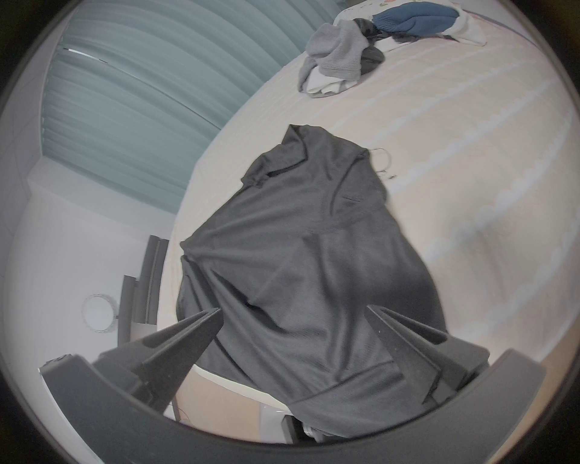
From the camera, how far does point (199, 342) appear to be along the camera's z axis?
0.06 metres

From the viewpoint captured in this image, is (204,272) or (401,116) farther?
(204,272)

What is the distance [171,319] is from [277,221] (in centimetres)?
60.1

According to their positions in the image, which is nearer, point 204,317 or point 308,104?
point 204,317

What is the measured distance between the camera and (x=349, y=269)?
14.4 cm

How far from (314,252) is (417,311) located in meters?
0.12

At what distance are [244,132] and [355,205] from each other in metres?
0.59

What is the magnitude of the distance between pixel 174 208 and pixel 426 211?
8.937 feet

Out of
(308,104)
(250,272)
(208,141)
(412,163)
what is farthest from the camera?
(208,141)

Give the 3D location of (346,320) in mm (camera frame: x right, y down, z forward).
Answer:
(52, 82, 129)

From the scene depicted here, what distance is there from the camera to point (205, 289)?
319 millimetres

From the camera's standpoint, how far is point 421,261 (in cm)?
10.6

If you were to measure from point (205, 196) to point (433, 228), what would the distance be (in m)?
0.66

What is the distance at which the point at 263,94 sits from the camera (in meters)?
0.66

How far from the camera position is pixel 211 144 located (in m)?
1.07

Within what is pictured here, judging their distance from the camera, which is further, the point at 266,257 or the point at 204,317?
the point at 266,257

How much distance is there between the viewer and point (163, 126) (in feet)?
3.51

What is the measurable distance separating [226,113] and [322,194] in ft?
5.01

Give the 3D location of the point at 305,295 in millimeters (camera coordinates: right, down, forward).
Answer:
(17, 70, 164)

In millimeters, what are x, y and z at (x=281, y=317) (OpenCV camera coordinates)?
(-10, 102, 173)

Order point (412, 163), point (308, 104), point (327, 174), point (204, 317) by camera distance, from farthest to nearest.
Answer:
point (308, 104) > point (327, 174) > point (412, 163) > point (204, 317)

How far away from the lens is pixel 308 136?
9.30 inches

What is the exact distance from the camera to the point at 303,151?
237 millimetres
